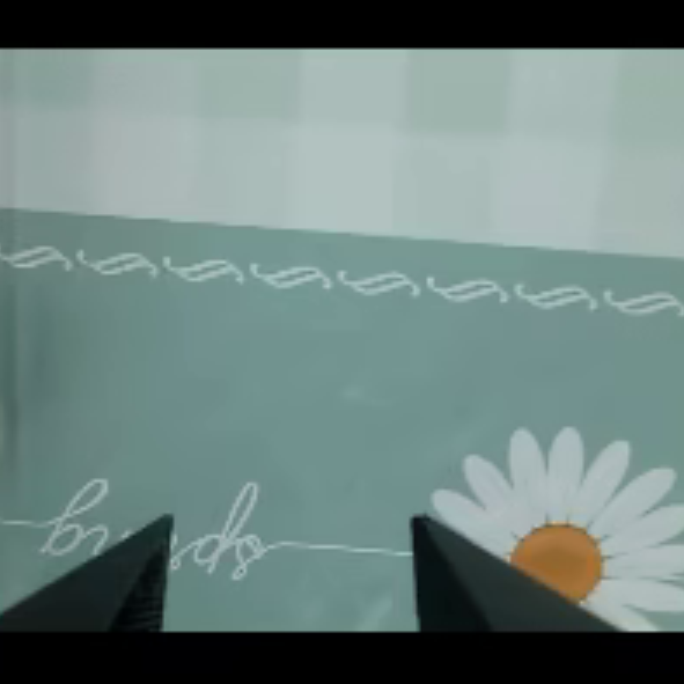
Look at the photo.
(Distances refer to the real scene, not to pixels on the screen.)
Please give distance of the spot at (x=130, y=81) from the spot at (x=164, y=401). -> Approx. 13.0 centimetres
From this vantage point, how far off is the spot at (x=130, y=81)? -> Approx. 31.6 centimetres
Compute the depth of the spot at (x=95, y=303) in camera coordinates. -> Approx. 32.8 centimetres
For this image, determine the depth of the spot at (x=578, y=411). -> Approx. 33.7 centimetres
